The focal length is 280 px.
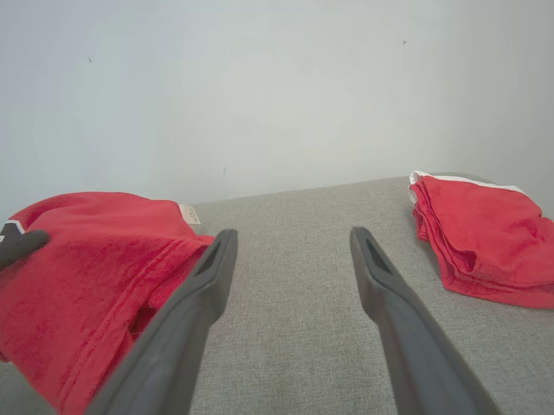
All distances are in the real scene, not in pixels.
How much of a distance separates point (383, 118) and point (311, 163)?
0.573 feet

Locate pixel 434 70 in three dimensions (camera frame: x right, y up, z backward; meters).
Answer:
(0.306, 0.268, -0.534)

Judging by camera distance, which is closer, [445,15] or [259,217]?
[259,217]

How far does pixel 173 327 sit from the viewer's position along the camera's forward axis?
2.76 inches

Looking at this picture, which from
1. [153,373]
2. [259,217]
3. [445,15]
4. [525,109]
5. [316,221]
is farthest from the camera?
[525,109]

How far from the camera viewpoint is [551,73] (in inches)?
20.31

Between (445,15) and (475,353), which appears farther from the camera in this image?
(445,15)

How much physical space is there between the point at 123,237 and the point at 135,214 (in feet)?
0.22

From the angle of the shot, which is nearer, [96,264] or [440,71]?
[96,264]

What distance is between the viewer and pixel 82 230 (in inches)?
8.78

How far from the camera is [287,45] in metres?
0.53

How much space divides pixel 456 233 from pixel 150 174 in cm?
60.6

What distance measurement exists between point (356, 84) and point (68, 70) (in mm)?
546

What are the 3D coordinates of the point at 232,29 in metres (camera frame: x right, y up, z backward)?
(-0.077, 0.316, -0.526)

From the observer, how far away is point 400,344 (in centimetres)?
6.2

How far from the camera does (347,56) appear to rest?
1.752 ft

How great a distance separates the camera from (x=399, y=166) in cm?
61.5

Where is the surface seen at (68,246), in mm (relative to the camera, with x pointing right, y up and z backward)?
(-149, -28, -209)

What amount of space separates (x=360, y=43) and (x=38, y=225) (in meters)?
0.55

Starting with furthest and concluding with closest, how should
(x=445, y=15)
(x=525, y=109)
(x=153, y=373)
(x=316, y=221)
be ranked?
(x=525, y=109), (x=445, y=15), (x=316, y=221), (x=153, y=373)

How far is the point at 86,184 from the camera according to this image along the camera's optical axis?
26.02 inches

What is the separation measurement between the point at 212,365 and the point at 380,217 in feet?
0.84

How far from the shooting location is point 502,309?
208 mm
